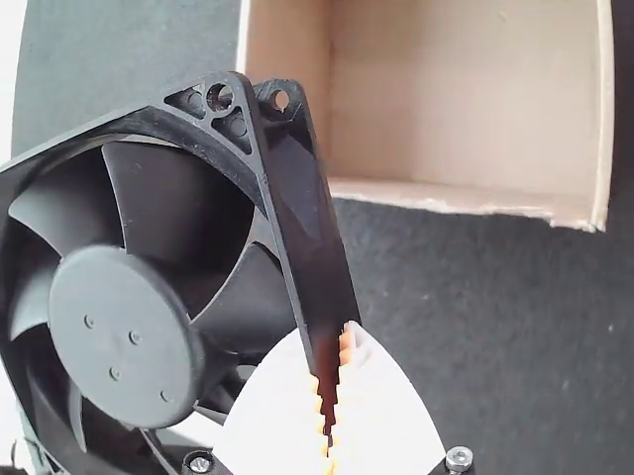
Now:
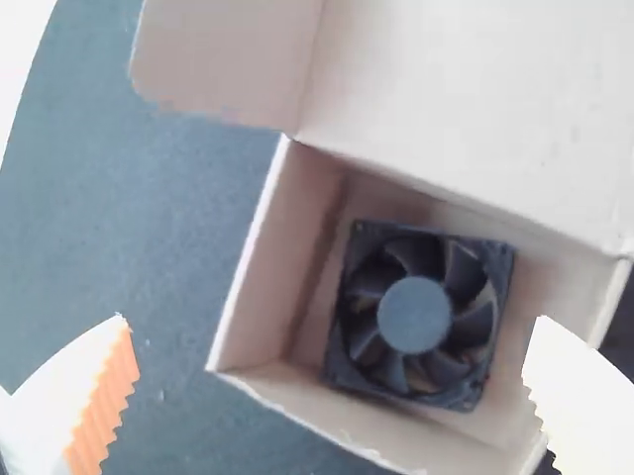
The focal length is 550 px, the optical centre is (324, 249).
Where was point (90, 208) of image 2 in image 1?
[104, 111]
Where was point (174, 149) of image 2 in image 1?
[170, 23]
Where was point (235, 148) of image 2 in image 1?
out of view
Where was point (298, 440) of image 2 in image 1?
[364, 257]
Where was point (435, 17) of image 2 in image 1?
out of view
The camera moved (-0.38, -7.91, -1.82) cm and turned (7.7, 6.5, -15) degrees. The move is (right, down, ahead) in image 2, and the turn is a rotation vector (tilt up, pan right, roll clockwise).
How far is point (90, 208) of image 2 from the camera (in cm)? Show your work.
Match in image 1: (104, 111)
Lens distortion: too large to triangulate
Depth ≈ 43.6 cm
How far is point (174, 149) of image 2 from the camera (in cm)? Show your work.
Match in image 1: (170, 23)
Lens distortion: too large to triangulate
Depth ≈ 40.3 cm
